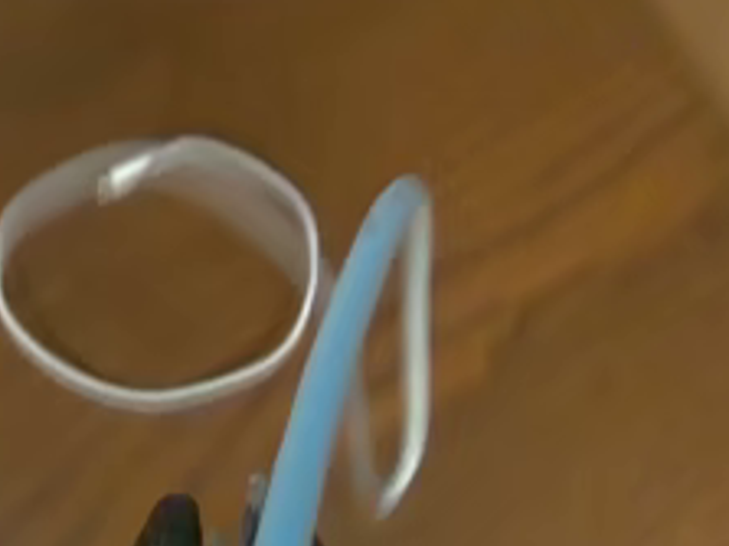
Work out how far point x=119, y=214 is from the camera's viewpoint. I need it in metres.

0.436 m

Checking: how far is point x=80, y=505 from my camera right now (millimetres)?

404 mm

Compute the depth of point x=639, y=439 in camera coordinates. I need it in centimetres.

48.6 cm

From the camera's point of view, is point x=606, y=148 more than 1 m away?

No

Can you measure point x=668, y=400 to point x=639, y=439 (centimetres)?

2.4 cm

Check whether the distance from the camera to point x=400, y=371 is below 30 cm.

No

